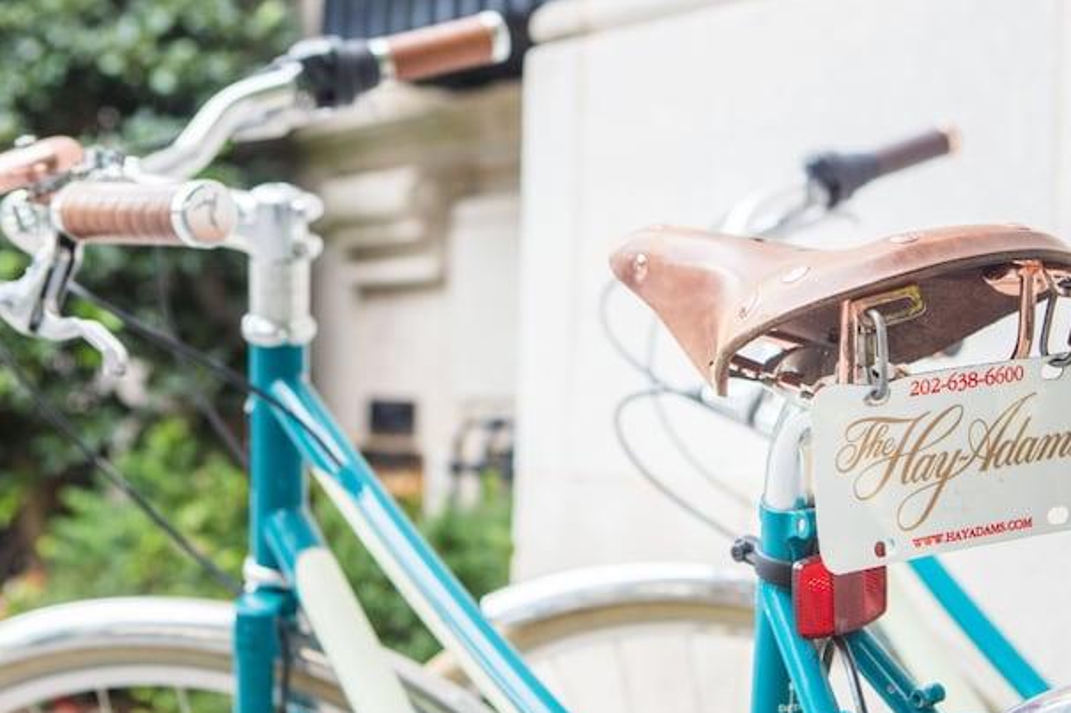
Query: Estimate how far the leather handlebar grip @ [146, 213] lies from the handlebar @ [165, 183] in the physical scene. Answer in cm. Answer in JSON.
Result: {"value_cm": 3.8}
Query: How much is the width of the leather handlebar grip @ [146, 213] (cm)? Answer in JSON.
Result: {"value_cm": 3.8}
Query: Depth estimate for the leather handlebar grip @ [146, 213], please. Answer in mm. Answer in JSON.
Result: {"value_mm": 1273}
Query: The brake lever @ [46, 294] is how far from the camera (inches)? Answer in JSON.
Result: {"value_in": 53.1}
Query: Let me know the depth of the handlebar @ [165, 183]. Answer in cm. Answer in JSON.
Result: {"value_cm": 130.4}
